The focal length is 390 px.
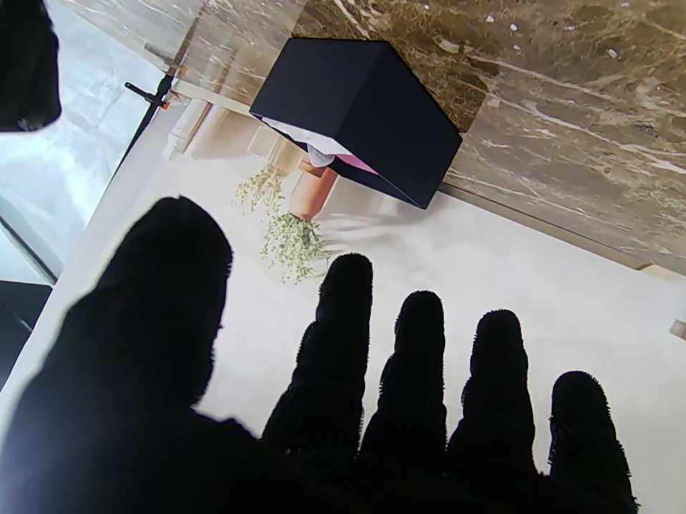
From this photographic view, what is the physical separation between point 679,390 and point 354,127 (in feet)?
1.65

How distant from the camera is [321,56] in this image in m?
0.30

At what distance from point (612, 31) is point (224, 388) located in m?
0.82

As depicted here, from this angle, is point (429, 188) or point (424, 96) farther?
point (429, 188)

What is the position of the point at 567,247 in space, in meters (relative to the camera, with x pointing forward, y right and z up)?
(0.540, 0.325, 0.014)

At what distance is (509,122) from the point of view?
0.921 feet

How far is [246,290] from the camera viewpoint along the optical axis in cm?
83.2

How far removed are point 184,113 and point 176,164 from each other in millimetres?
154

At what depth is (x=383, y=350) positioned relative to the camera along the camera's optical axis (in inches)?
25.68

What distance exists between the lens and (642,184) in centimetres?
26.0

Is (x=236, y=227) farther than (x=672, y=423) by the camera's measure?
Yes

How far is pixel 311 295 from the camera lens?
0.75 m

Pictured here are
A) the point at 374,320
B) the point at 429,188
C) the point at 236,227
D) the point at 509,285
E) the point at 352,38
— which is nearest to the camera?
the point at 352,38

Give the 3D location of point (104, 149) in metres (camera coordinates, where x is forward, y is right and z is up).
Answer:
(1.782, -1.023, 0.463)

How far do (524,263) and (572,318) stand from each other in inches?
4.01

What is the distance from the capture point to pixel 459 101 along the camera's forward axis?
291 millimetres

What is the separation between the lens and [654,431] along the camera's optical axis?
1.439 feet

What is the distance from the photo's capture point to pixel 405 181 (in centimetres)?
32.8

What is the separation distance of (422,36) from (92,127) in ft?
6.67

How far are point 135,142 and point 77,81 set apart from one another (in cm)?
106.4

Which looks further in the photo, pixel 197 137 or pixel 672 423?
pixel 197 137

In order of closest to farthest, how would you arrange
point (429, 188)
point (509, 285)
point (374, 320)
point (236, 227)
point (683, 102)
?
point (683, 102) → point (429, 188) → point (509, 285) → point (374, 320) → point (236, 227)

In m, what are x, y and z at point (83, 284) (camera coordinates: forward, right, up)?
(1.130, -0.706, -0.076)
